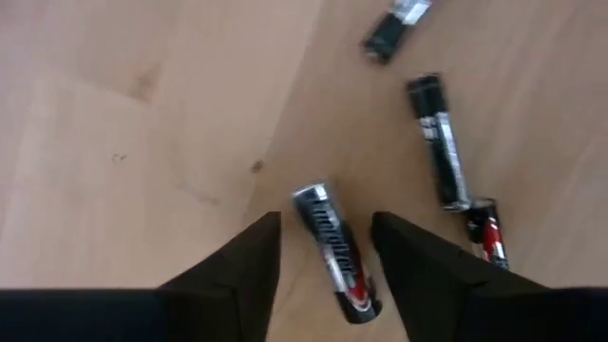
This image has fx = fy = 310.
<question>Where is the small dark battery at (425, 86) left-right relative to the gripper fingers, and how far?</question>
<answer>right by 2.3 centimeters</answer>
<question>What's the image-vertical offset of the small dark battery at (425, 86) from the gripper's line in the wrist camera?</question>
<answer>up by 4.9 centimeters</answer>
